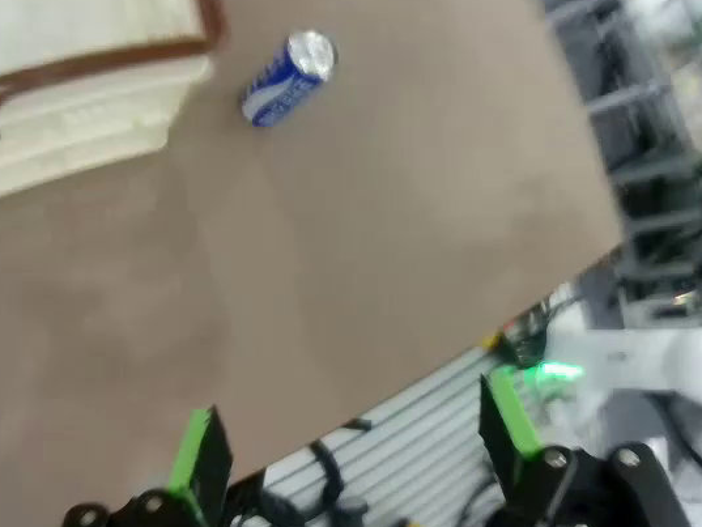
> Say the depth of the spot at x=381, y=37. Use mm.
Maybe 606 millimetres.
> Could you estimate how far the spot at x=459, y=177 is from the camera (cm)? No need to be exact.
The depth is 64 centimetres.
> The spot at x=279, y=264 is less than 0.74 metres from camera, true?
Yes
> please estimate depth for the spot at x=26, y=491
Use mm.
The spot at x=26, y=491 sits about 337 millimetres away.
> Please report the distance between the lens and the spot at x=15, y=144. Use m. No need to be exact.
I'd estimate 0.27 metres.
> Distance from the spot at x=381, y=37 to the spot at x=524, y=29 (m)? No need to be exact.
My estimate is 0.38 metres.
